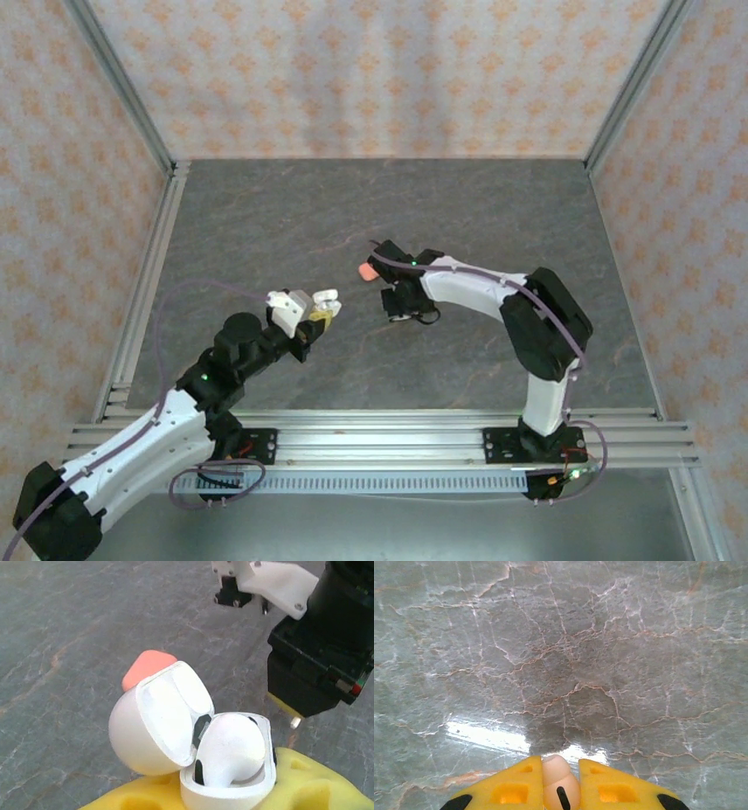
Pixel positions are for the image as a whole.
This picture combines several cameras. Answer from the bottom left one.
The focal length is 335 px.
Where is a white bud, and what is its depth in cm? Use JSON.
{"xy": [233, 746], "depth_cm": 7.1}
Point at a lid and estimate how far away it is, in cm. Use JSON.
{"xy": [161, 718], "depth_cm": 7.2}
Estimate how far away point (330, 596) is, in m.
0.20
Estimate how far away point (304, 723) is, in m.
0.31
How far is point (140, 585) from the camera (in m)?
0.48
